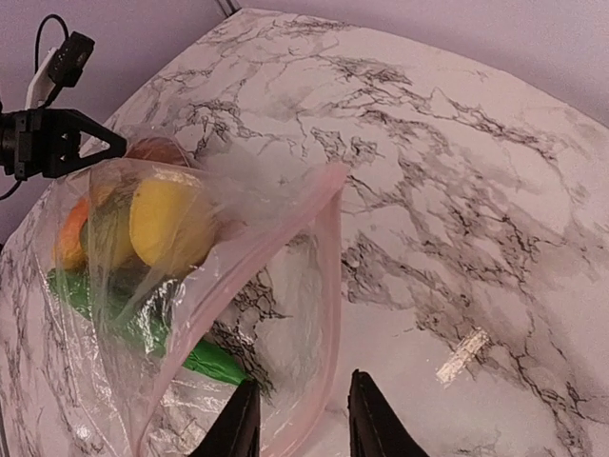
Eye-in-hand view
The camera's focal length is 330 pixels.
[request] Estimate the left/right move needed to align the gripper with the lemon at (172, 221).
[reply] 9.2cm to the left to line up with the lemon at (172, 221).
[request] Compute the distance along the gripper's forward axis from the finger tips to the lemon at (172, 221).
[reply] About 14.8cm.
